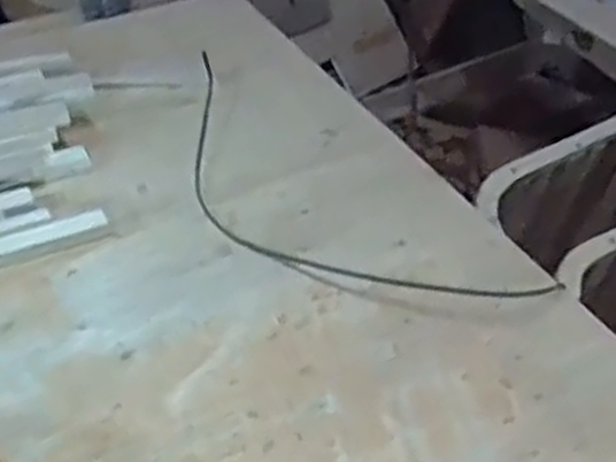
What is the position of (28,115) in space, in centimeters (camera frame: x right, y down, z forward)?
(-32.7, -13.5, 99.0)

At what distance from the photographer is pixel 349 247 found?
37.03 inches

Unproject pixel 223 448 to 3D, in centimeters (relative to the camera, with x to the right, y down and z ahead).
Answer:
(-7.4, 19.0, 73.7)

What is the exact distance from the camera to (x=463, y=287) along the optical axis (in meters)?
0.902

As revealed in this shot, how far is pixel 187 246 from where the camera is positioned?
2.984ft

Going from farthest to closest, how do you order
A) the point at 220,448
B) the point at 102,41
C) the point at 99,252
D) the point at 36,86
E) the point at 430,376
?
the point at 102,41
the point at 36,86
the point at 99,252
the point at 430,376
the point at 220,448

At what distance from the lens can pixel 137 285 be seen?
866mm

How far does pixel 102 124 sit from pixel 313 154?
0.863 feet

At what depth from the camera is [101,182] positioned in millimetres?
971

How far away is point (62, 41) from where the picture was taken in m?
1.157

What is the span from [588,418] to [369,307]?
235mm

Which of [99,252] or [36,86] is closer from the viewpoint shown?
[99,252]

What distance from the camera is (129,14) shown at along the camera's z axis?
1.160m

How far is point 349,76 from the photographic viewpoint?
2.207 meters

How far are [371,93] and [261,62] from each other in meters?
1.104

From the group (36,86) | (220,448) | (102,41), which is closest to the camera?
(220,448)

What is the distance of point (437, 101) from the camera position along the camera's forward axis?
2.010 metres

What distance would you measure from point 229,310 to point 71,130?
1.103 feet

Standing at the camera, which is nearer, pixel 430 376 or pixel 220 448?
pixel 220 448

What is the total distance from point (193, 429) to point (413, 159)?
0.447 metres

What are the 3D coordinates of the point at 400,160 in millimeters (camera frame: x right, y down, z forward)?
(112, -86, 1030)

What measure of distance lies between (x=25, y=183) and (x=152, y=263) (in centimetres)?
18.3

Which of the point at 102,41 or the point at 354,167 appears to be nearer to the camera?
the point at 354,167
